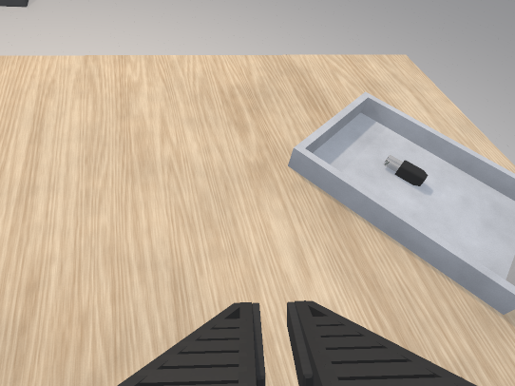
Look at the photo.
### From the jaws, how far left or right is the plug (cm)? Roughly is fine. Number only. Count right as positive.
16

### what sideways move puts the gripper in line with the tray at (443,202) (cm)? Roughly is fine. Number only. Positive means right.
19

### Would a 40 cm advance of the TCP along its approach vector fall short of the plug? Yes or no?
No

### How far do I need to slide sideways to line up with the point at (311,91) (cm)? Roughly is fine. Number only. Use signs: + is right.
8

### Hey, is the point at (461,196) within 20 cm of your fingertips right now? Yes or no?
No

